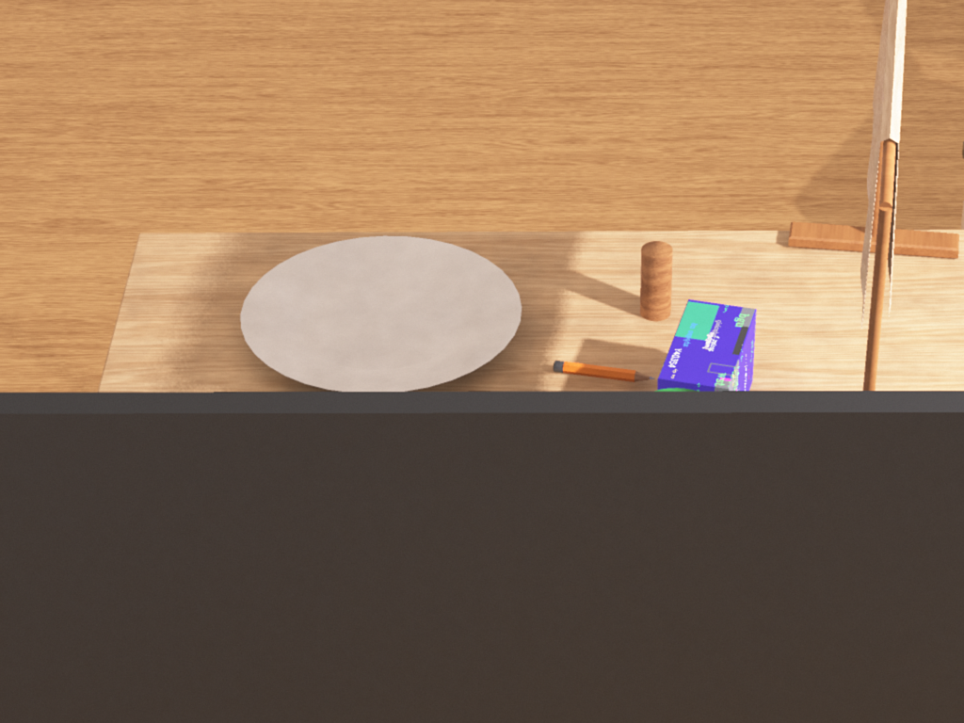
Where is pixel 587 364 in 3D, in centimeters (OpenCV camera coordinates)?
(9.4, 0.3, 212.3)

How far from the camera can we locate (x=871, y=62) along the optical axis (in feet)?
14.929

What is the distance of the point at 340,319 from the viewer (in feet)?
7.209

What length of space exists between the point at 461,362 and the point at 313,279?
20.1 centimetres

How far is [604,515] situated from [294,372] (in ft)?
2.657

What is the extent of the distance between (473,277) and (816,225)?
13.35 inches

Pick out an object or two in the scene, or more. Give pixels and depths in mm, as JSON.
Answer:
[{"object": "cylinder", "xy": [656, 281], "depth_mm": 2169}]

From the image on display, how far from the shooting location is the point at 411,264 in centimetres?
226.1

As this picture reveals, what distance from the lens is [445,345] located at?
7.089 feet

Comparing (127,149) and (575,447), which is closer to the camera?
(575,447)

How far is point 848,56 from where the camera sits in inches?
179.95

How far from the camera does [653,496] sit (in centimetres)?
133.0

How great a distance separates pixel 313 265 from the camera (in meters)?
2.255

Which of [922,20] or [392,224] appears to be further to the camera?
[922,20]

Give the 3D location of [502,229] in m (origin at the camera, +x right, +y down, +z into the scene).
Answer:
(0.035, -0.226, 4.089)

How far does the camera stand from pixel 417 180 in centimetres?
422.7

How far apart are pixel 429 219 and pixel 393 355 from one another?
198.4 cm

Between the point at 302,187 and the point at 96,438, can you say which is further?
the point at 302,187
